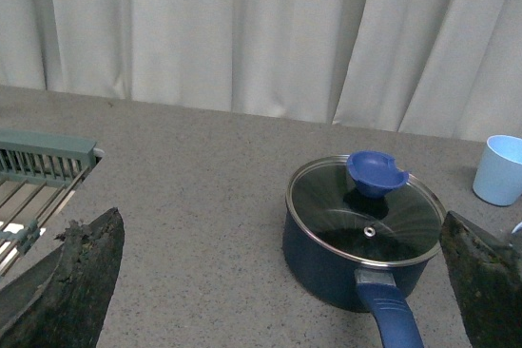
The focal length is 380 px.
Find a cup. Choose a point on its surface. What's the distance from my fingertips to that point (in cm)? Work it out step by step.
Where the fingertips would meet: pixel (282, 222), depth ~ 10.2 cm
Cup: pixel (512, 162), depth ~ 50.7 cm
Ahead = object depth - fingertip depth = 50.7 - 10.2 = 40.5 cm
Right of the fingertips ~ 35.1 cm
Down from the fingertips ~ -0.7 cm
Total distance = sqrt(ahead**2 + right**2 + down**2) = sqrt(40.5**2 + 35.1**2 + (-0.7)**2) = 53.6 cm
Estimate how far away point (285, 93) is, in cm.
70.8
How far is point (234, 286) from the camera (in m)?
0.408
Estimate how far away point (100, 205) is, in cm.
50.8
